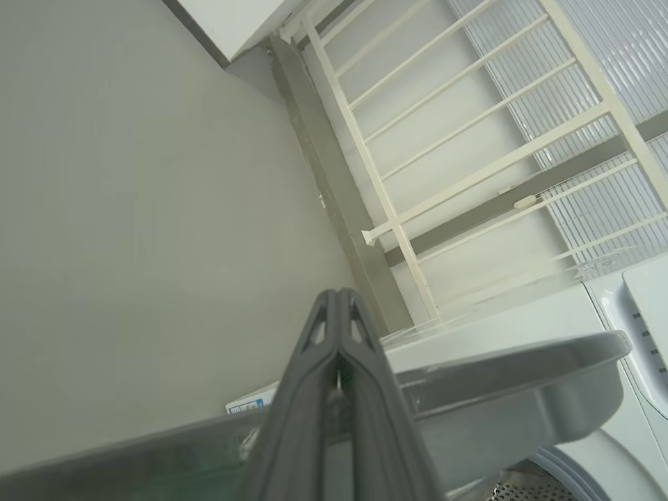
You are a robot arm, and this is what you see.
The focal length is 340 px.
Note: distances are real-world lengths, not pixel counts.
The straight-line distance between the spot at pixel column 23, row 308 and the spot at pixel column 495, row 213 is 122.2 cm.
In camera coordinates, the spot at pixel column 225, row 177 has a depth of 93.3 cm.
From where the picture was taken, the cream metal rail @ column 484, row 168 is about 108.4 cm away.
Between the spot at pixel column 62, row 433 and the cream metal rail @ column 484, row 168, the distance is 119.5 cm.
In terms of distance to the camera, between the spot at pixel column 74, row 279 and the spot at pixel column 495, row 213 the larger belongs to the spot at pixel column 495, row 213.
